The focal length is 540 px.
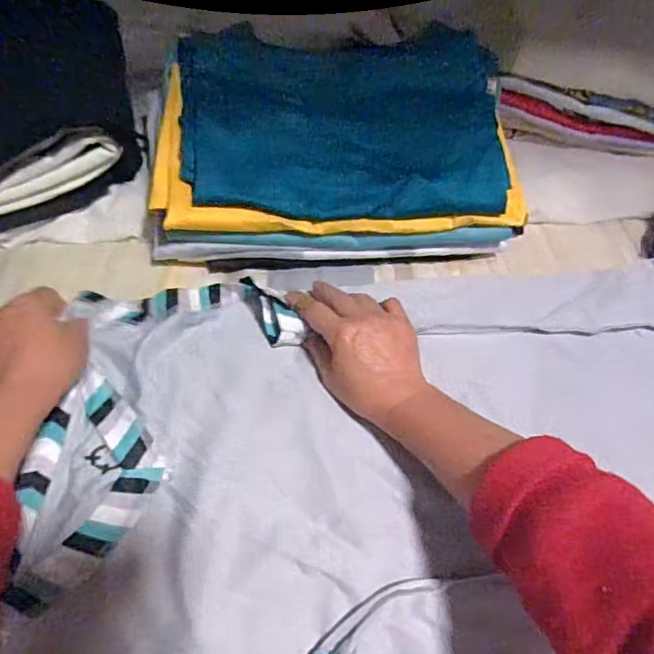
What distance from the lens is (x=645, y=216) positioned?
2.154 ft

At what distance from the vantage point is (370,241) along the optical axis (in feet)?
1.784

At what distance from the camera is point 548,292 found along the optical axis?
0.555m

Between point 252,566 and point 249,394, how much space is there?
0.129 metres

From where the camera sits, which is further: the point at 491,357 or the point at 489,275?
the point at 489,275

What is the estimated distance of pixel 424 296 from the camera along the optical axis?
54.2cm

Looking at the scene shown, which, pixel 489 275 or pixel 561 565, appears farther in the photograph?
pixel 489 275

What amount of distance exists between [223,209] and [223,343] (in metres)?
0.124

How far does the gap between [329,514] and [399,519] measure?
51mm

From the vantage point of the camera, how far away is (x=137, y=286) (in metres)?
0.524

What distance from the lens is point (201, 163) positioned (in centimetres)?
49.3

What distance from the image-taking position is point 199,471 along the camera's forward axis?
15.68 inches

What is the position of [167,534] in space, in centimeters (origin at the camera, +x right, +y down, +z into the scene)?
(-10.9, 14.2, 37.4)

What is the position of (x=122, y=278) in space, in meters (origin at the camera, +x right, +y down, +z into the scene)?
(-0.198, -0.047, 0.526)

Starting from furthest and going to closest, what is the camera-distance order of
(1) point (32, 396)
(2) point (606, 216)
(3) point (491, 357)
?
(2) point (606, 216) → (3) point (491, 357) → (1) point (32, 396)

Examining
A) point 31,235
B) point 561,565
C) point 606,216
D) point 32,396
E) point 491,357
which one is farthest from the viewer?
point 606,216

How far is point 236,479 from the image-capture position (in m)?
0.397

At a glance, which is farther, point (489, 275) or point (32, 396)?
point (489, 275)

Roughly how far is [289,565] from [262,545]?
23 mm

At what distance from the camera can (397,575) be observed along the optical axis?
1.241 feet

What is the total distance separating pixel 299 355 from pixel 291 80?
29.1 cm

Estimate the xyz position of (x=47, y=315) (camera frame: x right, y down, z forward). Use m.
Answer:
(-0.207, -0.008, 0.403)

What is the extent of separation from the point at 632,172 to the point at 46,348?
673mm
